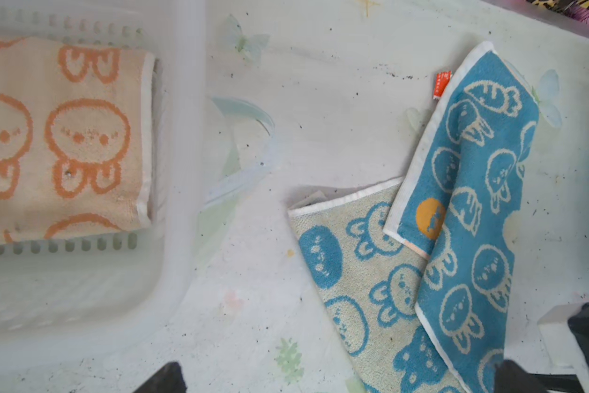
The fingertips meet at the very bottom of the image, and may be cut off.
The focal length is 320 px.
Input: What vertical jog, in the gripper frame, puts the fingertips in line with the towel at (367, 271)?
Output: Down by 4.1 inches.
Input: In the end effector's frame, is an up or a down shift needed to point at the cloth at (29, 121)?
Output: Up.
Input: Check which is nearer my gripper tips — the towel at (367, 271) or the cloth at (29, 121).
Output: The towel.
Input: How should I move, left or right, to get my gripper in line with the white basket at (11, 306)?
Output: Left.
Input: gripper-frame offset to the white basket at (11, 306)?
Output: Left by 8.7 inches / down by 2.6 inches / forward by 4.0 inches.
